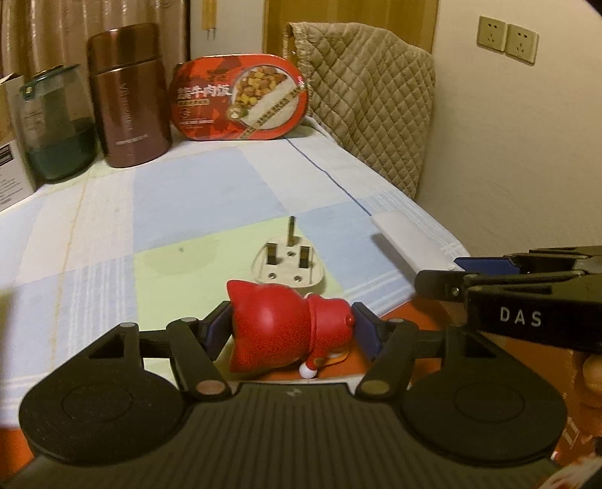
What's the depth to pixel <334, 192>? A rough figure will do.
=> Roughly 30 centimetres.
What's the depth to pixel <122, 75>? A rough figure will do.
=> Roughly 26 centimetres.
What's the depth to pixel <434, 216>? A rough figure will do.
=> Roughly 81 centimetres.
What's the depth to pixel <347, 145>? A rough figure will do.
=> Roughly 56 centimetres.
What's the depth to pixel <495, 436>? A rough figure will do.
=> Roughly 3 centimetres.
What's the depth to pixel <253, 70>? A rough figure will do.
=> Roughly 35 centimetres.
